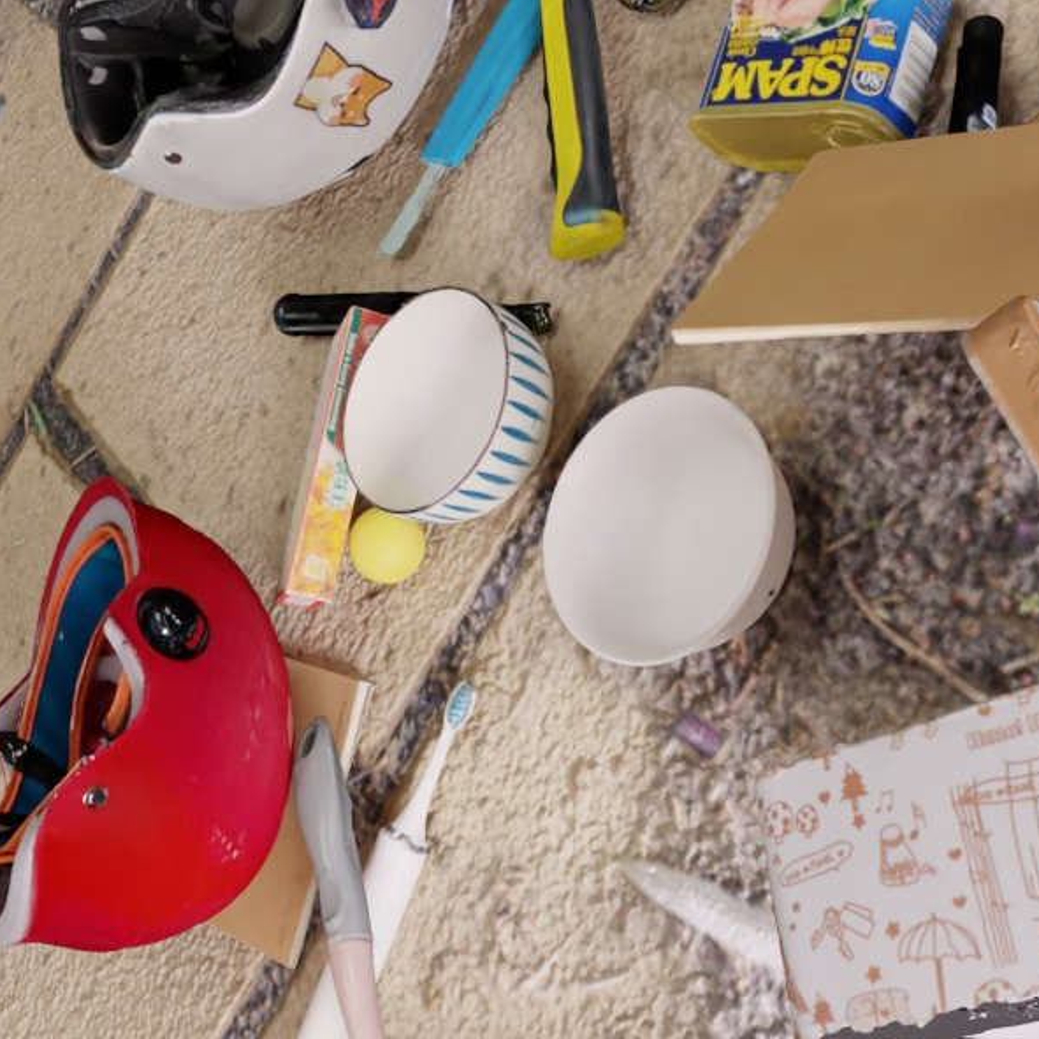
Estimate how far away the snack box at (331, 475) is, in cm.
87.0
